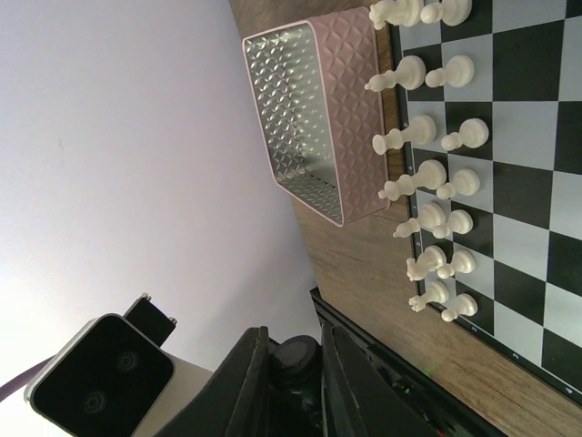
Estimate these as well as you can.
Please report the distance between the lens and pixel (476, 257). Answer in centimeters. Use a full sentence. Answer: Pixel (476, 257) lies at roughly 22.9 cm from the camera.
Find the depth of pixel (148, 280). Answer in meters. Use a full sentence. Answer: Looking through the camera, pixel (148, 280) is about 0.584 m away.
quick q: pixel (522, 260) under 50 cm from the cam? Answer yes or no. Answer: yes
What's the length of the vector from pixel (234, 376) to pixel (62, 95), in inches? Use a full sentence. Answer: As the crow flies, pixel (234, 376) to pixel (62, 95) is 23.3 in.
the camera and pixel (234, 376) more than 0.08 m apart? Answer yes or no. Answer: no
